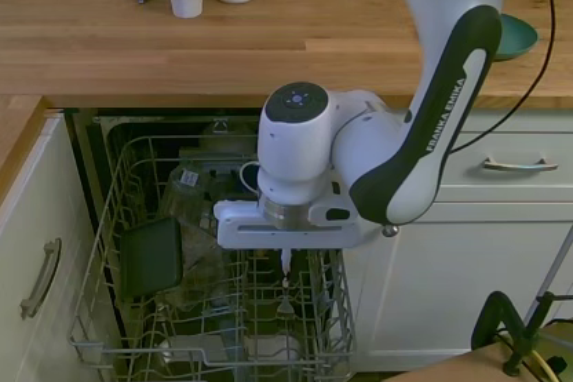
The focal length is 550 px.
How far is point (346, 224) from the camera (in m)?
0.714
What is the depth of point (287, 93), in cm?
61.9
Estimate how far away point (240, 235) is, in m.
0.745
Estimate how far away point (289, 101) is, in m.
0.607
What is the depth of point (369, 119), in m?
0.630
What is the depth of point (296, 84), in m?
0.628
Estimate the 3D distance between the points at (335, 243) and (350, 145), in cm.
19.1
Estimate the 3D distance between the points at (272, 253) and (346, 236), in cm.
11.0
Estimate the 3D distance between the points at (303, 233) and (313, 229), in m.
0.014
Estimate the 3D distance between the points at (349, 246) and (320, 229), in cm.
5.3
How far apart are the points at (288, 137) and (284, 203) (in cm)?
10.2
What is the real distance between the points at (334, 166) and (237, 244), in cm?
19.9
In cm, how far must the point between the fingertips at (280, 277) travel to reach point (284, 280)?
1.5
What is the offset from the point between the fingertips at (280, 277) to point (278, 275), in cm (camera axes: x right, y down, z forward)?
-0.4, -1.0, -2.4
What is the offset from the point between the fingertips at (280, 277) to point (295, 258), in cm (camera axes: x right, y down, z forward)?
1.8, -4.0, -5.1
